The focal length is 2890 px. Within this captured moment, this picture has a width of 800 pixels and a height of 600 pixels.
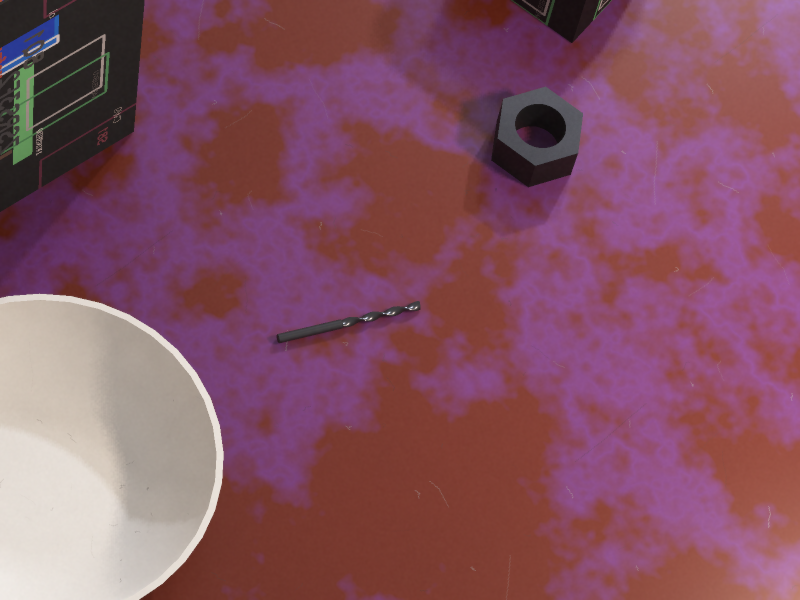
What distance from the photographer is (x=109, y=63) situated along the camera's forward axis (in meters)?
1.280

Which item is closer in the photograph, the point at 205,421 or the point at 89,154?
the point at 205,421

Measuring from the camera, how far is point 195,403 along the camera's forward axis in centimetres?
125.8

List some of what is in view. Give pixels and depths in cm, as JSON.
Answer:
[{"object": "nut", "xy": [547, 118], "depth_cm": 137.3}]

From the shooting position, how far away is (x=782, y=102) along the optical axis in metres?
1.406

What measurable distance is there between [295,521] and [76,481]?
9.7 cm

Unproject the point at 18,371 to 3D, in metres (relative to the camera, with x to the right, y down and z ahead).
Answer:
(-0.168, 0.032, 1.277)

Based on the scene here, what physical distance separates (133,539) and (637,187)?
303 millimetres

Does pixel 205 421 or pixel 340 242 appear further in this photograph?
pixel 340 242

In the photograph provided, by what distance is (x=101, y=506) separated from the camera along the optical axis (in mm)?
1258

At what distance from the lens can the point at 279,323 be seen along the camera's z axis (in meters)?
1.315

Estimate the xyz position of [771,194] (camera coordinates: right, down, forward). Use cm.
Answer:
(17.7, -5.0, 138.0)

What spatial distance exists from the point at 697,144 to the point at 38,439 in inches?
13.83

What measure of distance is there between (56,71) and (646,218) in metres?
0.294

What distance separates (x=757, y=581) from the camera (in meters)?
1.284

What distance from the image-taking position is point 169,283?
131.8 cm

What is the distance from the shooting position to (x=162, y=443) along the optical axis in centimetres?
126.7
